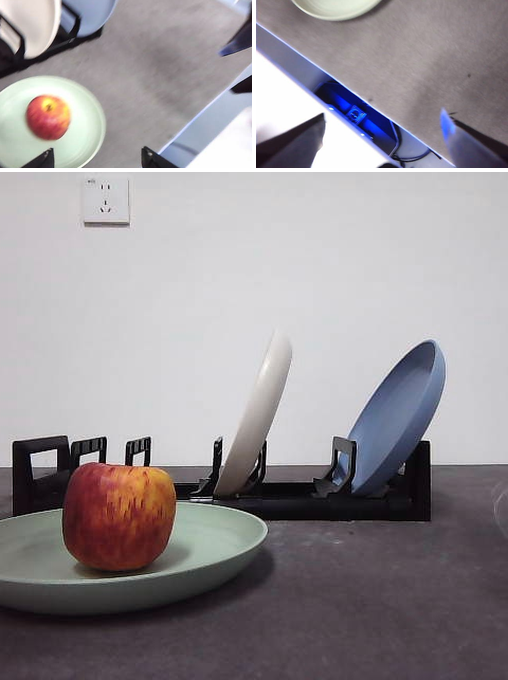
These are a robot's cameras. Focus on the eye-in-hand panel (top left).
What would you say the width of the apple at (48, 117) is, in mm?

The apple at (48, 117): about 71 millimetres.

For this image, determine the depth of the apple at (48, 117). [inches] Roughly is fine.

About 14 inches from the camera.

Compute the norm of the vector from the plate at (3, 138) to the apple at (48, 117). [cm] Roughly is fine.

Approximately 9 centimetres.

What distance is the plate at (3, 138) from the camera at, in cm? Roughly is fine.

About 38 centimetres.

